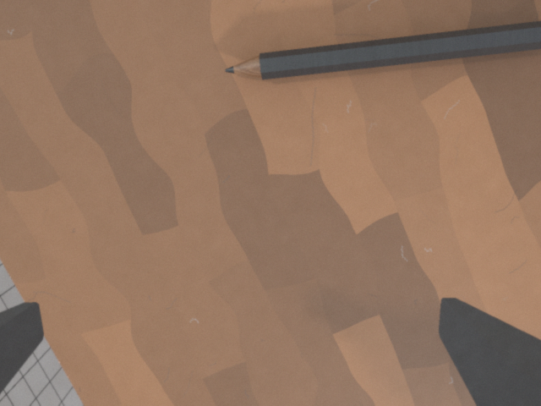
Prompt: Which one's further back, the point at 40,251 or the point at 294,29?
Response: The point at 40,251, by depth.

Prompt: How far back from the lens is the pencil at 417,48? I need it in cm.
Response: Estimated at 15.8cm.

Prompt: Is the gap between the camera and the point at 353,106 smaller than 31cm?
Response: yes

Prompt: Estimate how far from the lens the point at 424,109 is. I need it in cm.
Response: It's roughly 17.2cm from the lens.

